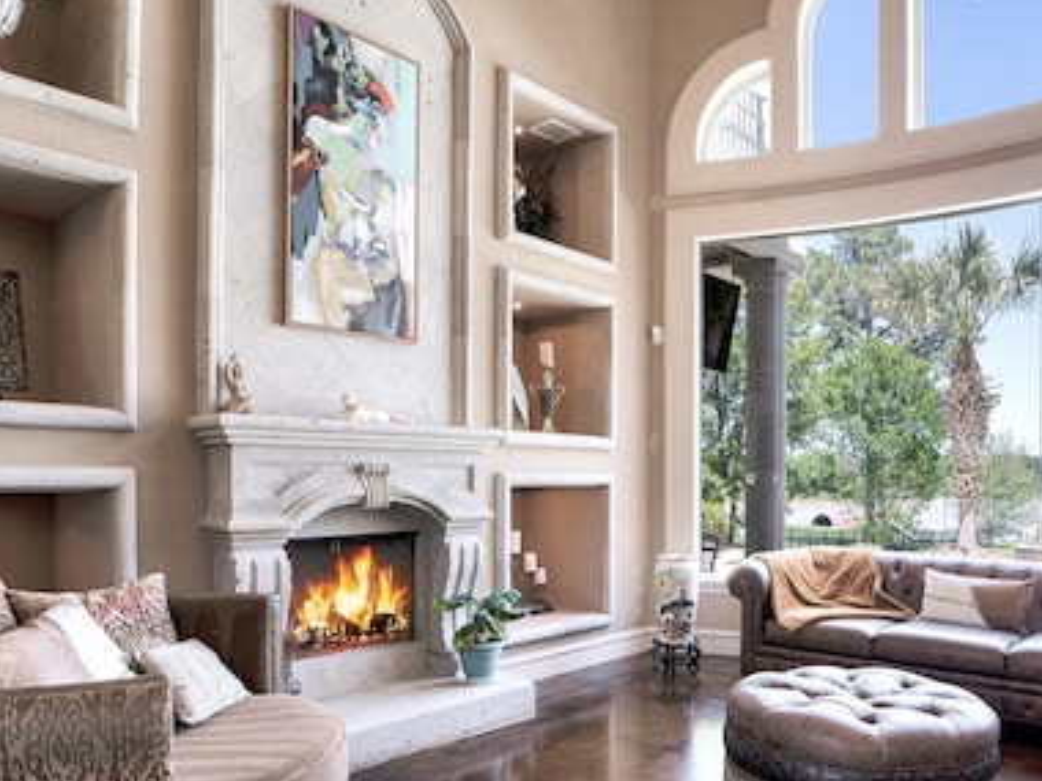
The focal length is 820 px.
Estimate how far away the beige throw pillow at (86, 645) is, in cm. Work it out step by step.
Edge pixels: (55, 604), (119, 680)
Physical size ≈ 30.0 cm
Apparent size = sqrt((119 - 55)^2 + (680 - 604)^2) = 99 px
Depth = focal length * physical size / apparent size = 820 * 30.0 / 99 = 248.5 cm
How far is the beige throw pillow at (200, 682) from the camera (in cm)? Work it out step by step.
Edge pixels: (159, 641), (209, 720)
Physical size ≈ 30.7 cm
Apparent size = sqrt((209 - 159)^2 + (720 - 641)^2) = 93 px
Depth = focal length * physical size / apparent size = 820 * 30.7 / 93 = 270.7 cm
